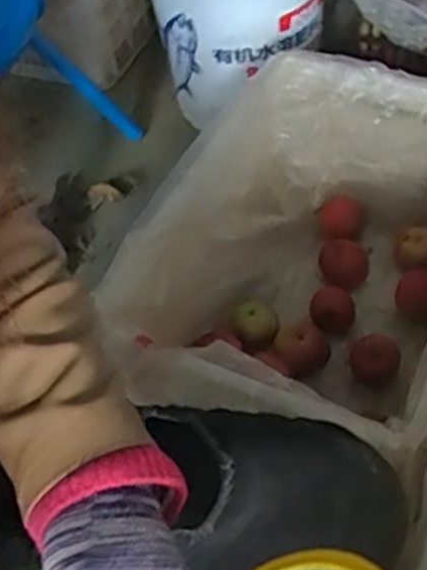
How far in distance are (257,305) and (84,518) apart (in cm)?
66.0

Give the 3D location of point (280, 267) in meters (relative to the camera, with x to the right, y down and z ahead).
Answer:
(0.096, -0.025, 1.024)

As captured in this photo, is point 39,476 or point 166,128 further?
point 166,128

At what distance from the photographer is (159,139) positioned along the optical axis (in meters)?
1.271

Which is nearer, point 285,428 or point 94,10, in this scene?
point 285,428

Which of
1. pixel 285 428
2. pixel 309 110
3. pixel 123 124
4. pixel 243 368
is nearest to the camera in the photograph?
pixel 285 428

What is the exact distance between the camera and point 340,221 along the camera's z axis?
1.085 metres

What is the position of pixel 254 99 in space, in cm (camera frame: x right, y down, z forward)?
(5.4, -24.4, 94.4)

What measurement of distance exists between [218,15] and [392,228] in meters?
0.405

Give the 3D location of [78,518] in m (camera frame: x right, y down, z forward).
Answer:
(-0.057, 0.099, 0.314)

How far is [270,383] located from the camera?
66.6 cm

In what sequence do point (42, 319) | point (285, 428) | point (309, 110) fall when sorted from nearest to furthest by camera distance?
point (42, 319)
point (285, 428)
point (309, 110)

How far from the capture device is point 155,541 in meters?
0.311

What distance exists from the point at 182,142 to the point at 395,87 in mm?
489

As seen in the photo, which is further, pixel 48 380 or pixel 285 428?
pixel 285 428

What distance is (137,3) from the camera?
147.1cm

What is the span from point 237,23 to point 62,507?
89.9 centimetres

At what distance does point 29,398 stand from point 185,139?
95.0 cm

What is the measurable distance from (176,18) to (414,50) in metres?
0.369

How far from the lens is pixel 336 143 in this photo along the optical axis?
960 millimetres

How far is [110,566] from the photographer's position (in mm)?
296

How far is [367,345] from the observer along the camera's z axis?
0.915 meters

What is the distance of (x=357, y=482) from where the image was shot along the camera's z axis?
41.2 cm
